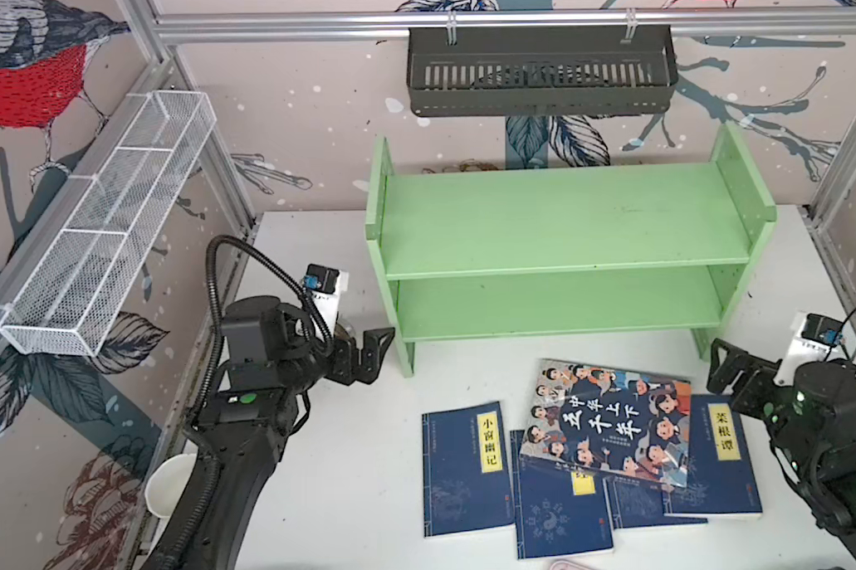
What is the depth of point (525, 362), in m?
0.990
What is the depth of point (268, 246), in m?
1.224
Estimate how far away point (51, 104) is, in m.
0.765
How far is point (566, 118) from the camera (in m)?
1.110
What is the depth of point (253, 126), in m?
1.106
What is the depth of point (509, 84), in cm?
106.4
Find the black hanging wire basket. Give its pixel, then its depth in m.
(553, 70), 1.074 m
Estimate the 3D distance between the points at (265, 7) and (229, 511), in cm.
75.9
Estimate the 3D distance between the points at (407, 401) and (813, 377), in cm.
60.5
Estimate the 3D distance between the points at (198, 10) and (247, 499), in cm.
74.2
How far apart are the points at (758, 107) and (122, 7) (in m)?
1.050
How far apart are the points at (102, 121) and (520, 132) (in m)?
0.663
